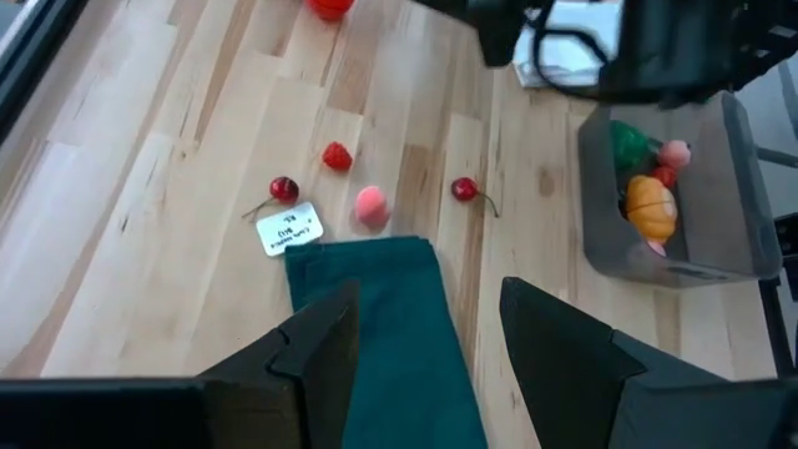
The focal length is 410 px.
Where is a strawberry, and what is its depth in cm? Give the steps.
Location: (338, 155)
Edge pixels: (326, 147), (348, 169)
Size in pixels = √((348 − 326)² + (169 − 147)²) = 31 px
Real size ≈ 2.7 cm
Depth = focal length × real size / size in pixels = 410 × 2.7 / 31 = 35.7 cm
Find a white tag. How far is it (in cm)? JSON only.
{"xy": [289, 227], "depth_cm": 34.3}
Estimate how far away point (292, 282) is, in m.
0.31
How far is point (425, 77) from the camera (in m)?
0.43
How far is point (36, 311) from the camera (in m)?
0.29
